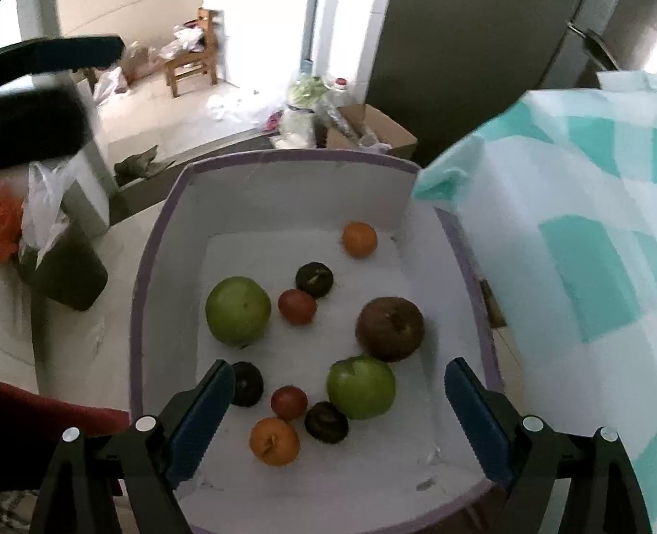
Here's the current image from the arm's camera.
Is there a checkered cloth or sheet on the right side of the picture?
Yes
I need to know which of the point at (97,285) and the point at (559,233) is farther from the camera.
the point at (97,285)
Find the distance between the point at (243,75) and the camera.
~138.7cm
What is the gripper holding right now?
Nothing, it is empty
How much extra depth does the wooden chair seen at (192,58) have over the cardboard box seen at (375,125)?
~33.8cm
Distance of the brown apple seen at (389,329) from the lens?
~26.0cm
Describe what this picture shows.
An open gripper is positioned over a white container with a purple rim that holds several round, fruit-like items in green, brown, orange, red and black, with a cluttered room around it.
